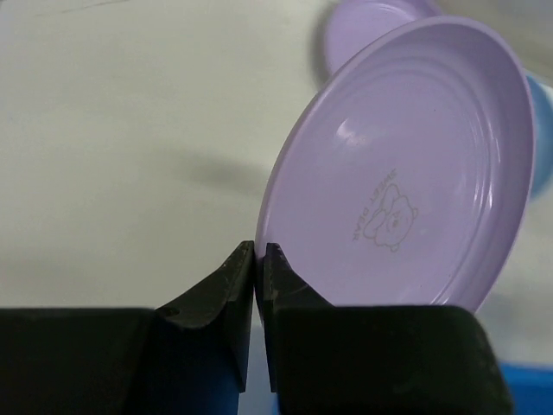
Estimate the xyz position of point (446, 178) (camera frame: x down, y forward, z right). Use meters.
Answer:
(-0.020, 0.197, 0.098)

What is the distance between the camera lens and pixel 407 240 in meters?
0.200

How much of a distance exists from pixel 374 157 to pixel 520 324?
50.1 cm

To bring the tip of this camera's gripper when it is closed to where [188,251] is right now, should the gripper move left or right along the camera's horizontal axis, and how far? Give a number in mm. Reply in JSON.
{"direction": "left", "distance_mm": 97}

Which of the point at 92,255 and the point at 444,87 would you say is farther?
the point at 92,255

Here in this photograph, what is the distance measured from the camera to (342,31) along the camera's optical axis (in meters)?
0.443

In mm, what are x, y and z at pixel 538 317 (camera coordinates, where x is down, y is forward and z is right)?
(163, 518, 402)

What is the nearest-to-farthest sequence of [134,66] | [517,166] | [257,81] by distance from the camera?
[517,166], [134,66], [257,81]

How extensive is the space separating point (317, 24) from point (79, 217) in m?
0.372

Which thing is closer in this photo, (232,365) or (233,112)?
(232,365)

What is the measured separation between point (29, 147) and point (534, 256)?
2.274 feet

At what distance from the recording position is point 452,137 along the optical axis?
0.620ft

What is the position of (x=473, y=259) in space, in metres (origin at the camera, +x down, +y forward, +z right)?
(0.031, 0.221, 0.128)

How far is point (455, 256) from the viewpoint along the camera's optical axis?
8.63 inches

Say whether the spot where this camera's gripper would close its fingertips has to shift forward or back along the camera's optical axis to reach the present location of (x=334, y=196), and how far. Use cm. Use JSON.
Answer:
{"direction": "forward", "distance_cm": 2.6}

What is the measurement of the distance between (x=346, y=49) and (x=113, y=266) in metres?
0.392

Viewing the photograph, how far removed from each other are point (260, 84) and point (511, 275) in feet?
1.513

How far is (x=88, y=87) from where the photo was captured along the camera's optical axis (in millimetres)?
364

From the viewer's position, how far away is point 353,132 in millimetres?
167

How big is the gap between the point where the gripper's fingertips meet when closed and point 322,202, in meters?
0.043

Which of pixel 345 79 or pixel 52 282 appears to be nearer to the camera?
pixel 345 79

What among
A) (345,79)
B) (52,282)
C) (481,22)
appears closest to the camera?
(345,79)

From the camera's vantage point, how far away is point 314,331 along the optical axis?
32 mm

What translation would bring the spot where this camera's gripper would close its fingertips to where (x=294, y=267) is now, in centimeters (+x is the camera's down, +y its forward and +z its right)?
(1.3, 3.0, 1.4)

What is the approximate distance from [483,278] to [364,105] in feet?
0.471

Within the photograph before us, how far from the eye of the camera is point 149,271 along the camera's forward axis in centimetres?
37.4

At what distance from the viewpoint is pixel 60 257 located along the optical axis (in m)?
0.352
